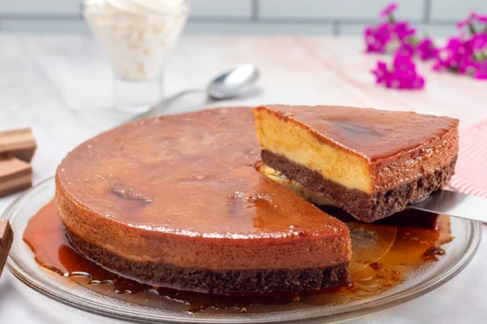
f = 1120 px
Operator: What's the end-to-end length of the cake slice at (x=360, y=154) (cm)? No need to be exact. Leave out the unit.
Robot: 13
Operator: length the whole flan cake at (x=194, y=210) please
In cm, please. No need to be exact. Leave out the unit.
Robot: 19
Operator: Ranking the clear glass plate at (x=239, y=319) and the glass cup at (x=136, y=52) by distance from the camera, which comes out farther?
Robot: glass cup
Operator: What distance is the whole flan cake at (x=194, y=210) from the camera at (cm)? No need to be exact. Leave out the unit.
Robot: 70
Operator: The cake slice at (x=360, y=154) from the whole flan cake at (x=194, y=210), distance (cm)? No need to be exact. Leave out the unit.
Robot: 11
